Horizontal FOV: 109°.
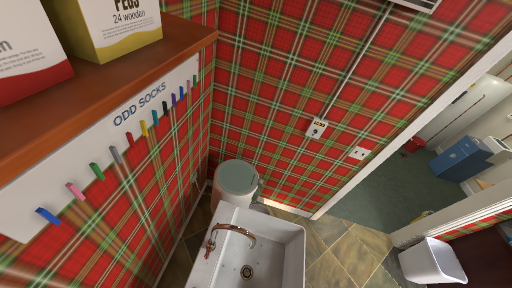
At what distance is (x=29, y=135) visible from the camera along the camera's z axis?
17.3 centimetres

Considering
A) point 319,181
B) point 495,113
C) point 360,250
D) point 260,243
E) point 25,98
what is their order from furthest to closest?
point 495,113, point 360,250, point 319,181, point 260,243, point 25,98

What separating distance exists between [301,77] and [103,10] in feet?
3.420

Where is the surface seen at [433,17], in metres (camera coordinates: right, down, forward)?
(0.804, -0.573, 0.837)

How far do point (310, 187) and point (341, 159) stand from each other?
47.8 centimetres

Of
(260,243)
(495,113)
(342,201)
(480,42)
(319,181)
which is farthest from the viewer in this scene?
(495,113)

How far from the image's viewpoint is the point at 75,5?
224mm

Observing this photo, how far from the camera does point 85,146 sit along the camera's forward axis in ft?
1.503

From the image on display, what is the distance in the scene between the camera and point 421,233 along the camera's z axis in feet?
6.401

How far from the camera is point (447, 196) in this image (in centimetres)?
307.5

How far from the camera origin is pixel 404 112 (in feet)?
3.771

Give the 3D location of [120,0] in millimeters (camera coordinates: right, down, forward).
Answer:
(-199, -211, 271)

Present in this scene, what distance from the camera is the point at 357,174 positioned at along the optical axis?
155.6 cm

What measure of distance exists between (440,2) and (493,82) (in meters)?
3.672

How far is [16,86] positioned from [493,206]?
2572mm

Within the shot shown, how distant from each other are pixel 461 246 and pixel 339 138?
5.885ft

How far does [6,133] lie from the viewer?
6.68 inches

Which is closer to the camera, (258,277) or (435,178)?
(258,277)

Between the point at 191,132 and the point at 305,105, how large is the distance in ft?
2.560

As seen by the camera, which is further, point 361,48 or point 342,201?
point 342,201

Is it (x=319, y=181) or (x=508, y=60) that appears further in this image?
(x=508, y=60)

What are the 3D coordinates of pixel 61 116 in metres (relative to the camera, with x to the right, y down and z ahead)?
(-0.207, -0.029, 0.196)

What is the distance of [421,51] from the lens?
3.047 feet
